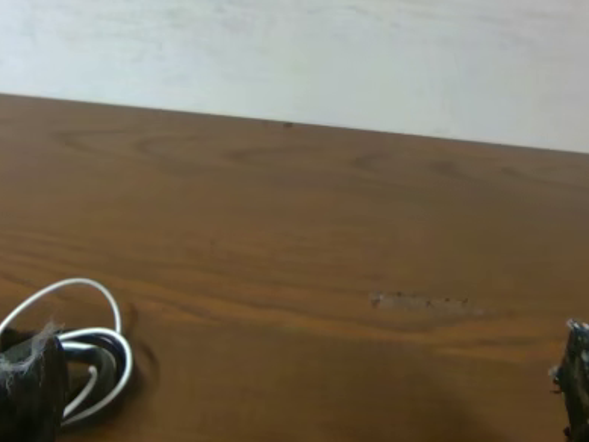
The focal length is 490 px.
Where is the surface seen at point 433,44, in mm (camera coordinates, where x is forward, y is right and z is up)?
(507, 146, 185)

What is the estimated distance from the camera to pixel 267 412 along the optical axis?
27.6cm

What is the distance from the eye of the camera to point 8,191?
449 mm

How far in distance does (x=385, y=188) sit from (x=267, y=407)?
27.3cm

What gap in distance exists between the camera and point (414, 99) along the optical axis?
0.54 metres

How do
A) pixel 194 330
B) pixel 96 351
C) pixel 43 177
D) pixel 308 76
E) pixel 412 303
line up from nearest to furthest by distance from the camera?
pixel 96 351
pixel 194 330
pixel 412 303
pixel 43 177
pixel 308 76

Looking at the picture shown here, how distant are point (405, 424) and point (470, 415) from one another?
0.129 feet

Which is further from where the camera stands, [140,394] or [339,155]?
[339,155]

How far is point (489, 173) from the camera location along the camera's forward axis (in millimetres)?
526

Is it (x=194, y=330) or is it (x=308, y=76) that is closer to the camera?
(x=194, y=330)

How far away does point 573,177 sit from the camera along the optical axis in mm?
527

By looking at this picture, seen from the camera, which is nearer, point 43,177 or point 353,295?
point 353,295

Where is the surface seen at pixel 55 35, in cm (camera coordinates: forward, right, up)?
(56.3, -27.5, 21.4)

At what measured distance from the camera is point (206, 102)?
57.5 cm

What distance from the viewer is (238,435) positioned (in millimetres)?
264

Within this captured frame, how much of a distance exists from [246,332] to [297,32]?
1.107 ft

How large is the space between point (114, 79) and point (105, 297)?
333mm

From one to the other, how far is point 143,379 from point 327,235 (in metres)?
0.19

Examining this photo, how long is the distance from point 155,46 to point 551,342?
485mm

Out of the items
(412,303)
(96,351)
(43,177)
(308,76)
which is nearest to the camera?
(96,351)

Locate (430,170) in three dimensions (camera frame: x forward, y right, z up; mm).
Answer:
(525, 147, 55)

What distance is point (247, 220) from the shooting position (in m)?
0.43

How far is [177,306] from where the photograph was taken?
13.37 inches
